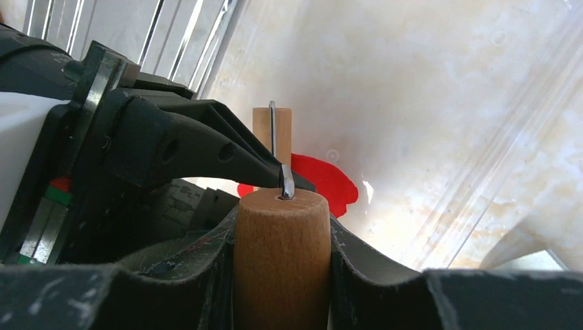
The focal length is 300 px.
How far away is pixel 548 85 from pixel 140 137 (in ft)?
0.902

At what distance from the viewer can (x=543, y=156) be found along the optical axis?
22.8 centimetres

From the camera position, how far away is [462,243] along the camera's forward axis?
0.259 metres

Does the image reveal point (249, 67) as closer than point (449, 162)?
No

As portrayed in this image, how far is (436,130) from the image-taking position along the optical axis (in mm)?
249

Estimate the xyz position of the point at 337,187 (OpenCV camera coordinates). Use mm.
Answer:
(40, 18, 260)

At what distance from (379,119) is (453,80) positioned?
0.065m

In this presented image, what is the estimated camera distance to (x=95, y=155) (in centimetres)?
8.1

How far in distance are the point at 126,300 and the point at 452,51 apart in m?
0.271

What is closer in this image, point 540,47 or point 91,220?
point 91,220

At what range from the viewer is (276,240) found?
0.082 meters

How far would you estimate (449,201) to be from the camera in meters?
0.257

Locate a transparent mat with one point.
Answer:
[481,124]

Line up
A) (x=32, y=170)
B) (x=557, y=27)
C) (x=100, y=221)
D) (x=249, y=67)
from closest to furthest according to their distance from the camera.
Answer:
(x=32, y=170)
(x=100, y=221)
(x=557, y=27)
(x=249, y=67)

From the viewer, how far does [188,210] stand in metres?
0.150

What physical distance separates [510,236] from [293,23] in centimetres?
26.3

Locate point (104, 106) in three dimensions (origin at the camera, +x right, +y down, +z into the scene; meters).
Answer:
(-0.051, -0.016, 0.080)

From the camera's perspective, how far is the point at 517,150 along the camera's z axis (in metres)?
0.233
